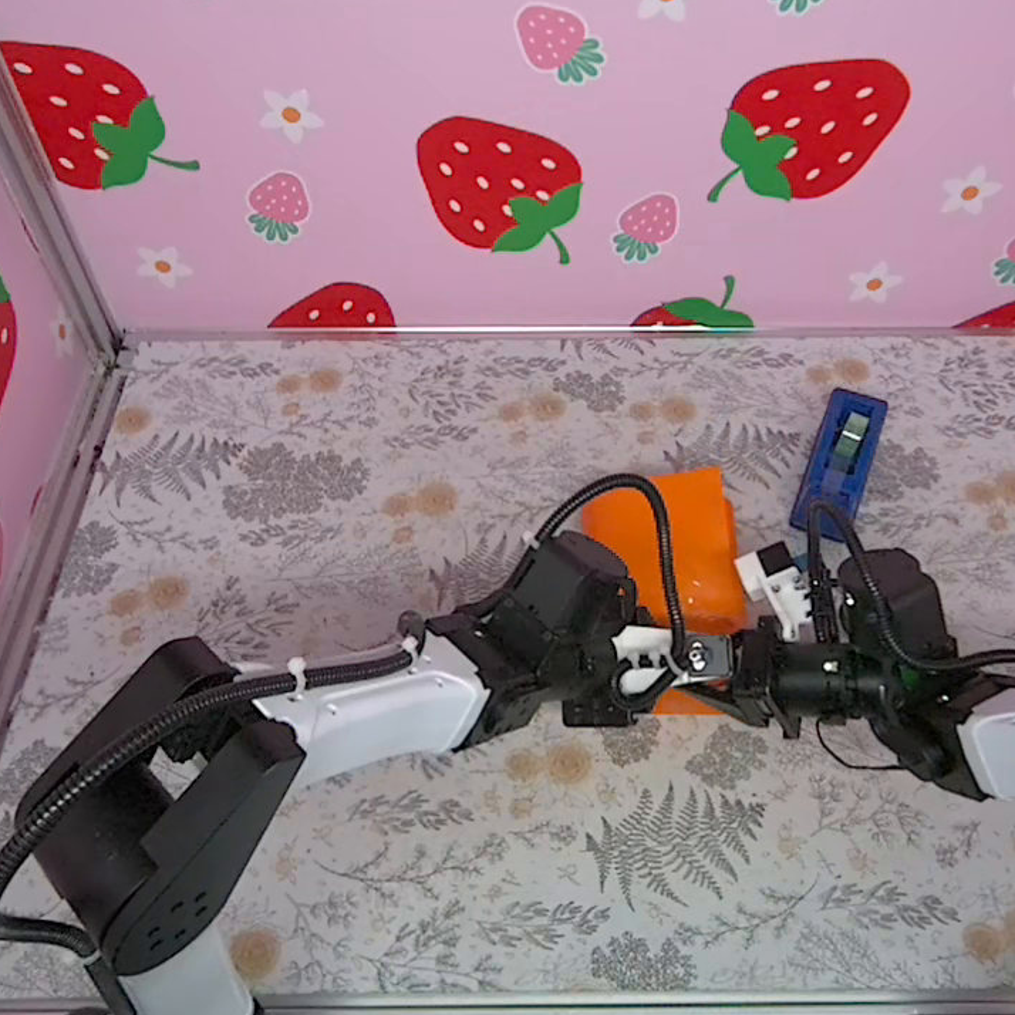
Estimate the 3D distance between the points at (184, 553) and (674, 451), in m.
0.525
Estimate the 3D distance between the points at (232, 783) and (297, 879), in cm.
43.7
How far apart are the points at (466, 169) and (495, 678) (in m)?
0.636
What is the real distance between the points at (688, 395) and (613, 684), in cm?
48.5
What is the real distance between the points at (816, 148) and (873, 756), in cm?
61.1
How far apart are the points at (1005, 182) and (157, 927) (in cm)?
106.7
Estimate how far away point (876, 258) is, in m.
1.203
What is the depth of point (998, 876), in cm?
84.7
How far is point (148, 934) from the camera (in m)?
0.465
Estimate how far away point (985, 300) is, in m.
1.250
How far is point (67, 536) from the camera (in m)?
1.079
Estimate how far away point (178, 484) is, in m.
1.106
